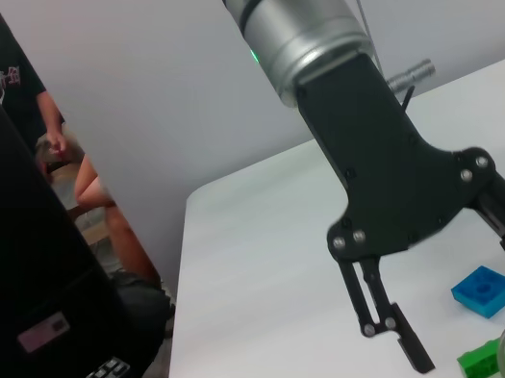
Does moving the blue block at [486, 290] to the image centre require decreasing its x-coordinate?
yes
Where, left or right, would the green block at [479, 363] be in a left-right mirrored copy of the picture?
left
